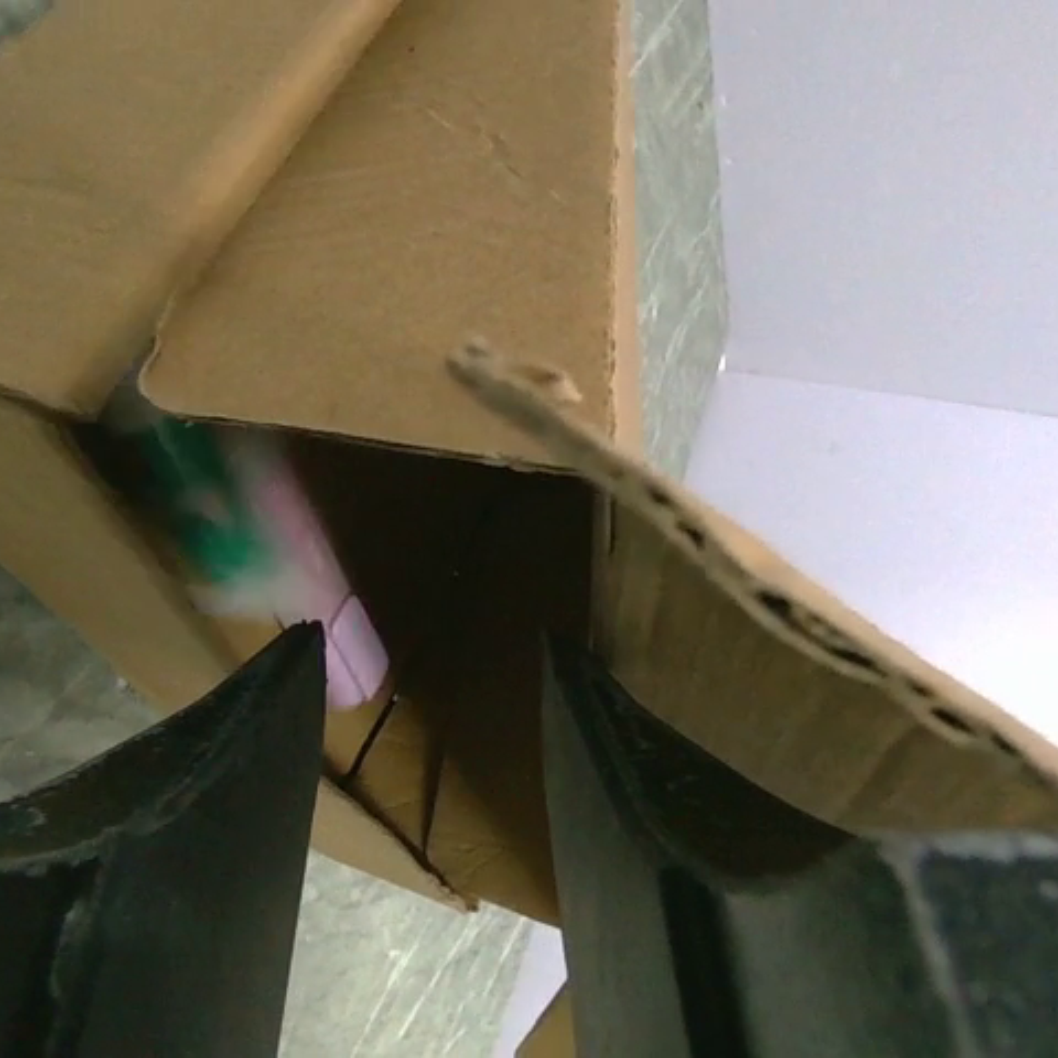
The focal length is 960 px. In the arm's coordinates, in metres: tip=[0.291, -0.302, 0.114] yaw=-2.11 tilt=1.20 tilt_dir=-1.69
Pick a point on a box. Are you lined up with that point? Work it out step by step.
Box: pixel (252, 192)
Where the gripper would land if lowered straight down: (10, 533)
Error right in the image ~ 0.003 m
Error up in the image ~ 0.066 m
Image right, in the arm's axes = (cos(yaw), sin(yaw)) = (cos(-2.11), sin(-2.11)) = (-0.513, -0.858)
Image up, in the arm's axes = (-sin(yaw), cos(yaw)) = (0.858, -0.513)
Move = error right * image right + error up * image up = 0.003 * (-0.513, -0.858) + 0.066 * (0.858, -0.513) = (0.055, -0.036) m
Target = tip + move = (0.291, -0.302) + (0.055, -0.036) = (0.346, -0.338) m
Distance to move = sqrt(0.055**2 + (-0.036)**2) = 0.066 m
Lined up (within 0.02 m)? 0.066 >= 0.02, so no
